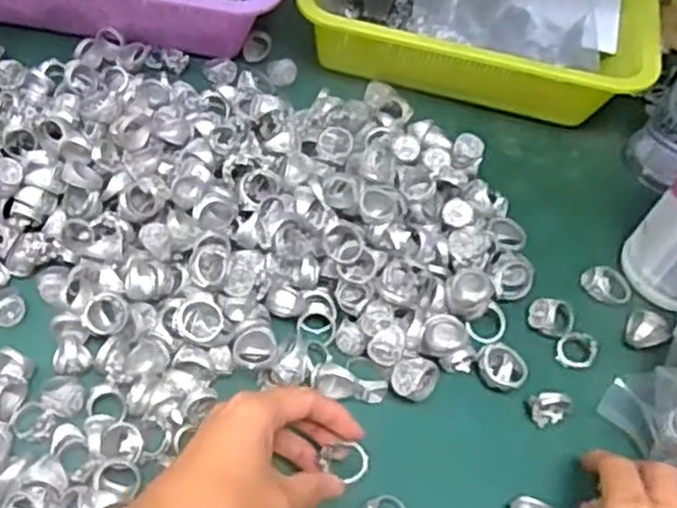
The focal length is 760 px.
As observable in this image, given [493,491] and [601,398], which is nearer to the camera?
[493,491]

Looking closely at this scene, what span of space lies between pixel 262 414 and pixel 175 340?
0.108 metres

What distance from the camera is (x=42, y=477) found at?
396mm

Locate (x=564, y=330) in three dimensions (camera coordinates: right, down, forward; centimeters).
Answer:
(13.8, 4.7, 53.4)

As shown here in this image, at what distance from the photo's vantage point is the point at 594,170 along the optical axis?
631 millimetres

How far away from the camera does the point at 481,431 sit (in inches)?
18.87

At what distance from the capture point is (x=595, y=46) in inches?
25.31

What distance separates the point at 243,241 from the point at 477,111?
0.261m

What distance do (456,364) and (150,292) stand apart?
195 mm

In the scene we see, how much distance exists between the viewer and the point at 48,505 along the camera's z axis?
39.0cm

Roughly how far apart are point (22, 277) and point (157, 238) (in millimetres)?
94

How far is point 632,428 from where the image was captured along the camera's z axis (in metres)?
0.498

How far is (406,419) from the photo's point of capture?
0.476 meters

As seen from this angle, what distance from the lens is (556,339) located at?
1.746 feet

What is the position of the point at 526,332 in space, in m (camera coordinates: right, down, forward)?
(0.115, 0.049, 0.533)

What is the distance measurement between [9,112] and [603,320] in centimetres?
42.6

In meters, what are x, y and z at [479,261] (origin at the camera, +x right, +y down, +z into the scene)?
(0.084, 0.003, 0.517)

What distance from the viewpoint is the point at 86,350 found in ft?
1.483

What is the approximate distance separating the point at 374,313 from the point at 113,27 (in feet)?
1.048
